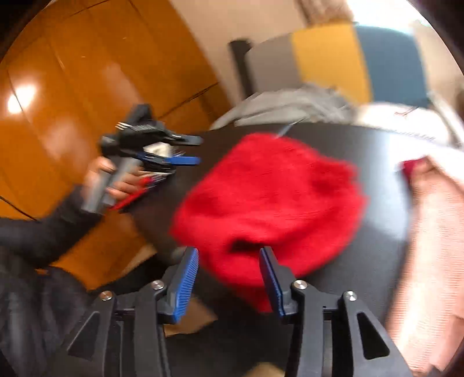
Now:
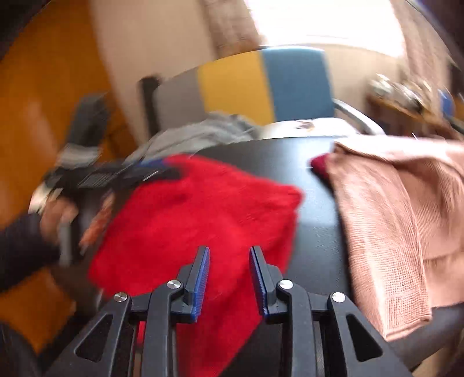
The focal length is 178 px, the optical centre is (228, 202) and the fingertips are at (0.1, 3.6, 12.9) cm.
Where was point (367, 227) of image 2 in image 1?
[426, 256]
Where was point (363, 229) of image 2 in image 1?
[422, 256]
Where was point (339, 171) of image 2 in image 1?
[422, 186]
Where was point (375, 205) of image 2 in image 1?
[442, 236]
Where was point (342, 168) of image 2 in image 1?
[426, 184]
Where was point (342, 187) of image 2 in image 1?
[420, 205]
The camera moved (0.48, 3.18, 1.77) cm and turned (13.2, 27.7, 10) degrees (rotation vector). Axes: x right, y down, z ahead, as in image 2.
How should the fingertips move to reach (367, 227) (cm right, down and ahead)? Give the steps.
In image 1: (426, 256)
Lens distortion: too large to triangulate
Estimated depth ≈ 16.6 cm
Right of the camera ≈ 16.9 cm
Down from the camera ≈ 3.1 cm
From the fingertips = (right, down, depth) - fingertips = (16.9, 3.1, 16.6) - (0.1, 3.6, 12.9) = (16.8, -0.5, 3.7) cm
If I closed now, would that point be between the fingertips? no
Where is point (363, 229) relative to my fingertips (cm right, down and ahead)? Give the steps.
In image 1: (422, 256)
Lens distortion: too large to triangulate
Estimated depth ≈ 16.9 cm
Right of the camera ≈ 16.4 cm
Down from the camera ≈ 3.3 cm
From the fingertips = (right, down, depth) - fingertips = (16.4, 3.3, 16.9) - (0.1, 3.6, 12.9) = (16.3, -0.3, 4.0) cm
If I closed now, would that point be between the fingertips? no
